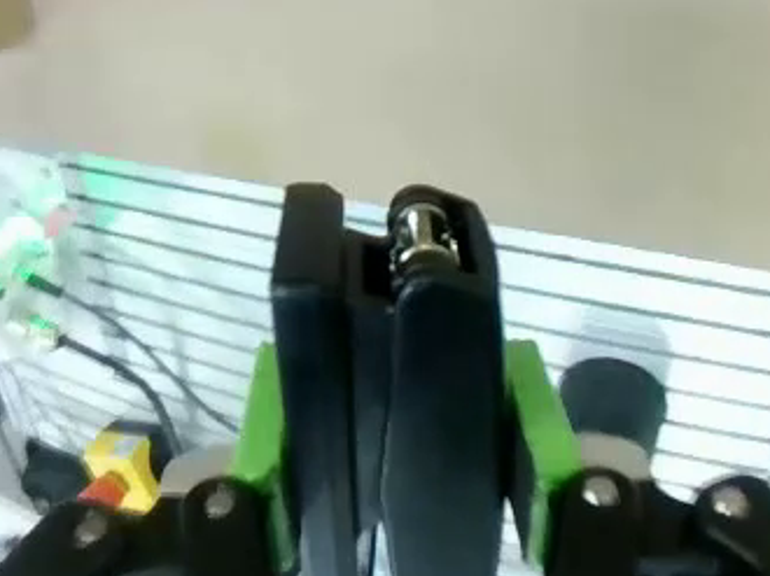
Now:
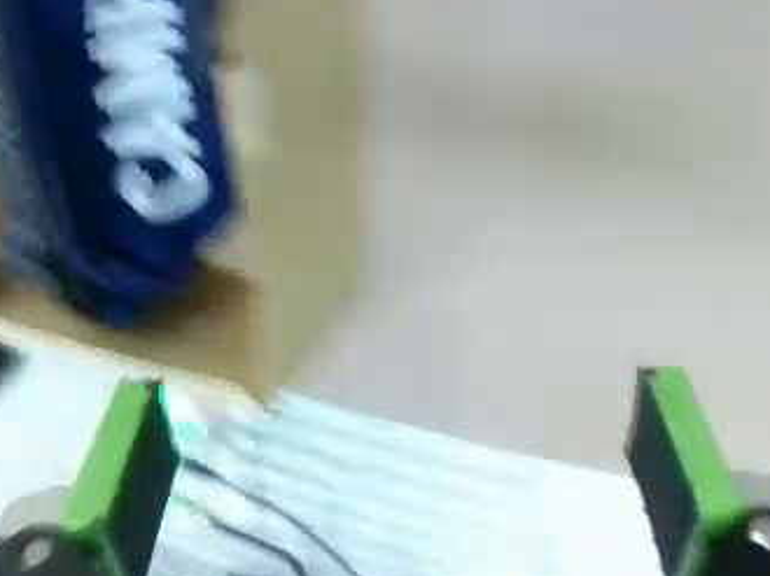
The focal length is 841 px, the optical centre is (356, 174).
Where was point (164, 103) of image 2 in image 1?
out of view
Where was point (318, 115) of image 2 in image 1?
out of view
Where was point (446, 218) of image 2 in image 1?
out of view
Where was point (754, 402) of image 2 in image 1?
[346, 80]
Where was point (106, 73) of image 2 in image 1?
out of view
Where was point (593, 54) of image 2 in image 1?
out of view
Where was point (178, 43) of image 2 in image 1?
out of view
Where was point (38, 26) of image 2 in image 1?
out of view
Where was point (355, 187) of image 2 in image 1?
out of view
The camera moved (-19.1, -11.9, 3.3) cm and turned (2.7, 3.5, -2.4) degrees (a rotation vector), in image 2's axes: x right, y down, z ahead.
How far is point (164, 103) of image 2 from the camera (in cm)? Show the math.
Match in image 1: out of view, so can't triangulate
Estimated depth ~ 32.2 cm
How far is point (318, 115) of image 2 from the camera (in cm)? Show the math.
Match in image 1: out of view, so can't triangulate
Estimated depth ~ 30.3 cm
